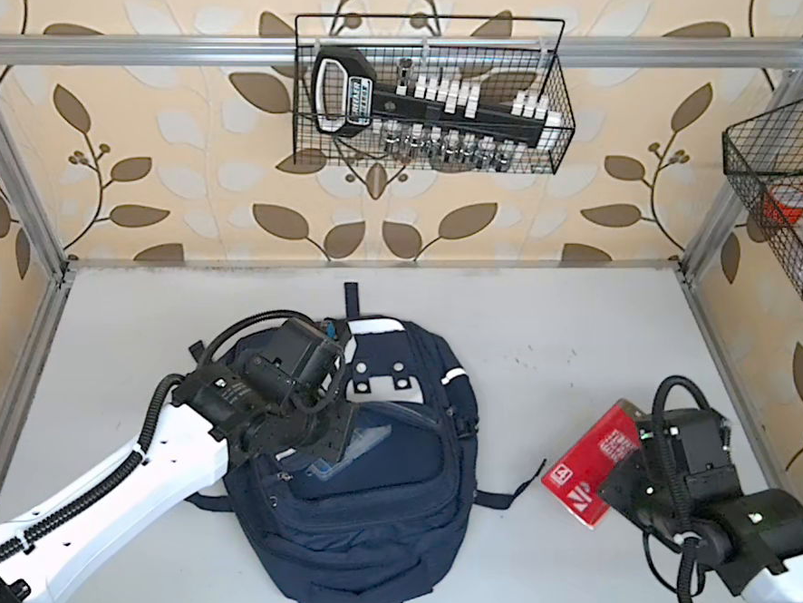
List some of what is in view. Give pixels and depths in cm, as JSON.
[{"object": "black socket wrench set", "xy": [403, 109], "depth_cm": 86.5}]
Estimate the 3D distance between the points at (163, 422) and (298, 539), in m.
0.340
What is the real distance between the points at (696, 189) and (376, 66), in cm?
63.4
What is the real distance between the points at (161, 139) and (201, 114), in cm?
8.5
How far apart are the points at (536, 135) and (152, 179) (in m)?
0.622
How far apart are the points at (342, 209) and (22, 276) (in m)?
0.574
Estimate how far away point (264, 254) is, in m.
1.251
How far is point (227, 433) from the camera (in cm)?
52.6
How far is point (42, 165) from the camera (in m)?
1.115
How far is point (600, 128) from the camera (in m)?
1.051
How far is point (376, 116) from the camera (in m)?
0.891
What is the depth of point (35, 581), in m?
0.425
